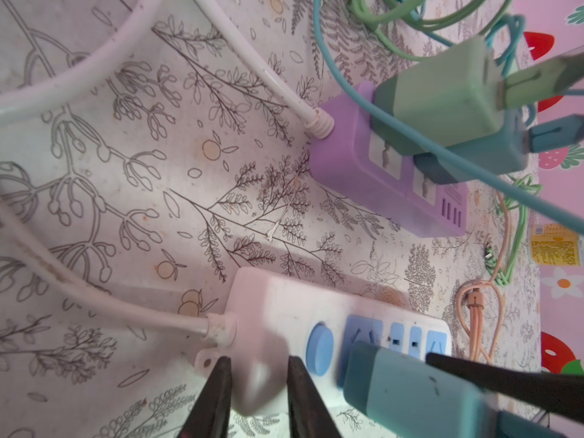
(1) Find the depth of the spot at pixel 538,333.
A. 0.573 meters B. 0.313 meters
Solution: A. 0.573 meters
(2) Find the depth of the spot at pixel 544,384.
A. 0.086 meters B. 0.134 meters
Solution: A. 0.086 meters
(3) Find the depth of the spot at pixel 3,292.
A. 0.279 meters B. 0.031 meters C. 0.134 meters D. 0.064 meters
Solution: D. 0.064 meters
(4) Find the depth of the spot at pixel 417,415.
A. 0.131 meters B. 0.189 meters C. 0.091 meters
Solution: C. 0.091 meters
